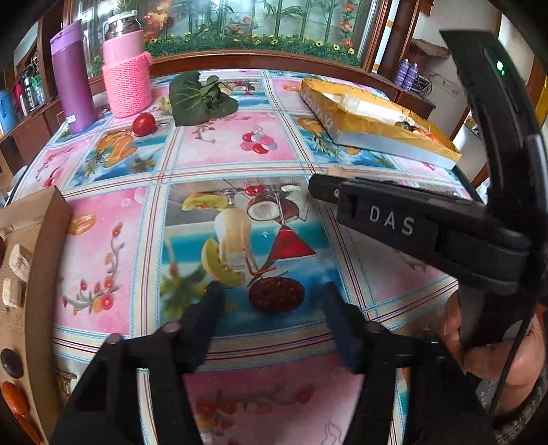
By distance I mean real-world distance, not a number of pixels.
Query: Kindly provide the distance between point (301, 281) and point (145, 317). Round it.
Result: 11 cm
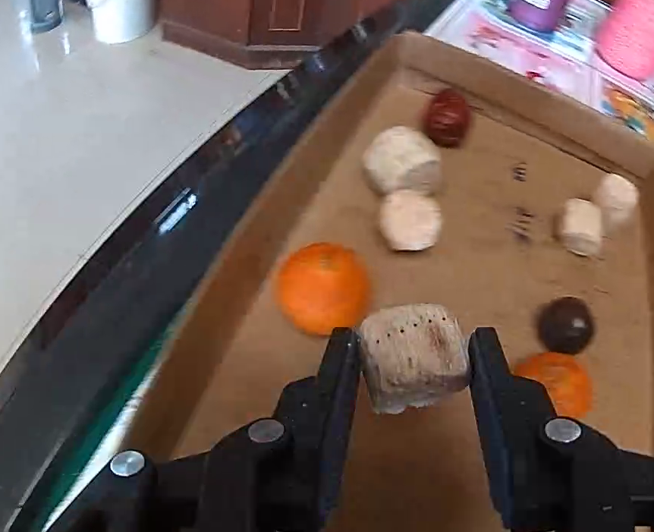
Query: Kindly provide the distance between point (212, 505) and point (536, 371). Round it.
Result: 13 cm
